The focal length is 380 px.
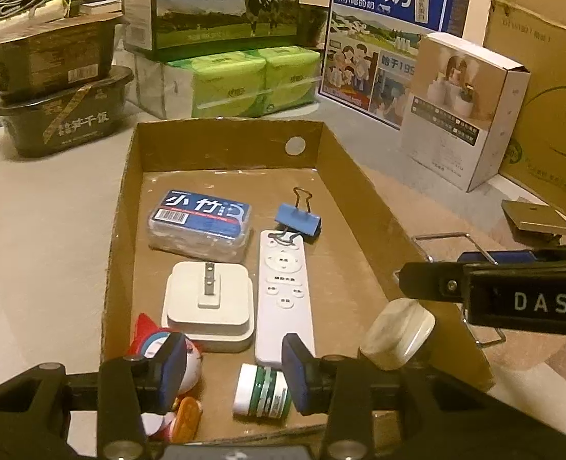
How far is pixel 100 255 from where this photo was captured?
1.028ft

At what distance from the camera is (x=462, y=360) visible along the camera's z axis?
0.713 feet

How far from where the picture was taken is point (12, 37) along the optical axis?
34.1cm

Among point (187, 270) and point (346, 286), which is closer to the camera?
point (187, 270)

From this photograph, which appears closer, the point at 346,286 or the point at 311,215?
the point at 346,286

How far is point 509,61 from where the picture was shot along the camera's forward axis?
415mm

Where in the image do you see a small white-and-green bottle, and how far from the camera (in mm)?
(262, 393), 204 mm

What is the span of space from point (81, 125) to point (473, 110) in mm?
519

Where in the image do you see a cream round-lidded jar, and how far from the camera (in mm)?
(397, 336), 237 mm

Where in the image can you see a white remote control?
(285, 298)

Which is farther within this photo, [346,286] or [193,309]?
[346,286]

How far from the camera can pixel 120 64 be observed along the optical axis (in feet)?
1.745

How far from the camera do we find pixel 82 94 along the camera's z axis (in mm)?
423

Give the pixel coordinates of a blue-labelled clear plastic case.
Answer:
(201, 227)

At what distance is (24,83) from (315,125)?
1.199ft

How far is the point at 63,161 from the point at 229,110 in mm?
239

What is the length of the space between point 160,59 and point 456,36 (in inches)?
18.27

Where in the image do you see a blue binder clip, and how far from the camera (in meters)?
(298, 221), 0.353 meters

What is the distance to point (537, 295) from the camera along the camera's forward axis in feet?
0.367

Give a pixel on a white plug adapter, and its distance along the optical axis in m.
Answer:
[209, 305], 0.245 m

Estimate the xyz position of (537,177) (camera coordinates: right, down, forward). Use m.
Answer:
(0.416, -0.089, 0.520)

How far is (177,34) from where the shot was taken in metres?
0.471

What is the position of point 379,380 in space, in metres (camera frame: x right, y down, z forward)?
(0.027, 0.040, 0.095)
